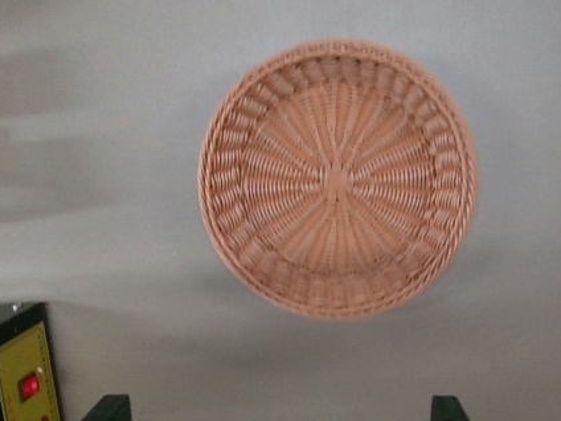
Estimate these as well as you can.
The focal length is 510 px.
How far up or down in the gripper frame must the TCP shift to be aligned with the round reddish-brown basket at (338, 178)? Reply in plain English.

Shift 5.2 centimeters up to line up.

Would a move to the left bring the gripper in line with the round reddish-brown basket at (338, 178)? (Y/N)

N

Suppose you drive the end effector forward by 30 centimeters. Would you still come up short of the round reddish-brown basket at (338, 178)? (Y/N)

Y

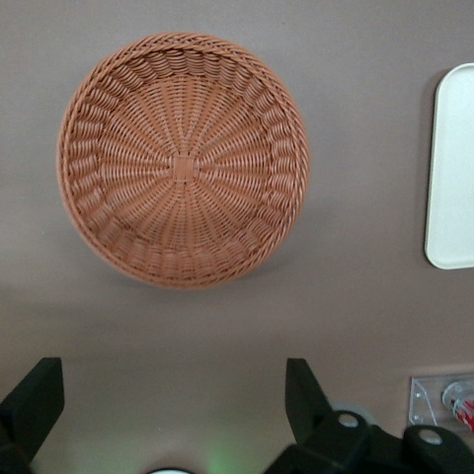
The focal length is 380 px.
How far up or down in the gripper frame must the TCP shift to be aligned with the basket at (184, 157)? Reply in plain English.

Shift 10.4 centimeters up to line up.

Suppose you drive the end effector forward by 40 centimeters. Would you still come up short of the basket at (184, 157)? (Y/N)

N

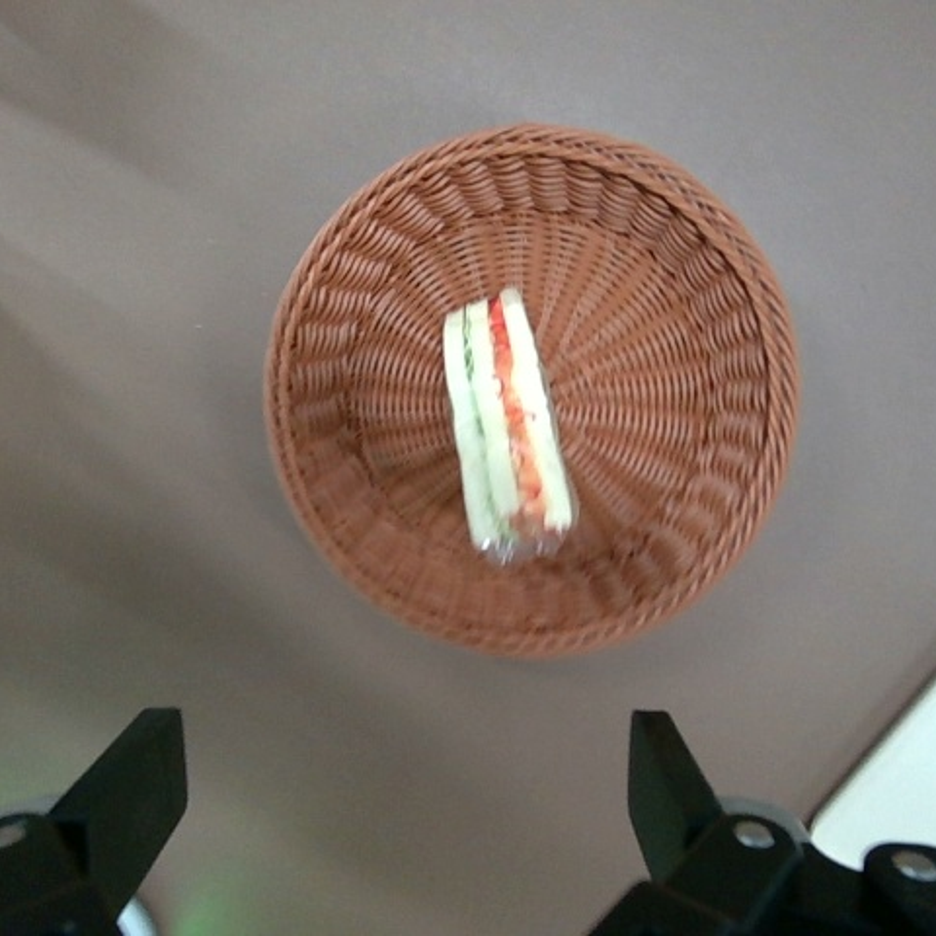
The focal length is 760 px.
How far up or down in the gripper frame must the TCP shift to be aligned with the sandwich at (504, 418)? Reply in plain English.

Shift 4.5 centimeters up to line up.

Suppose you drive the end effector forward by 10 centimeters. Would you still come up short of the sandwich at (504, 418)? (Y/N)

Y

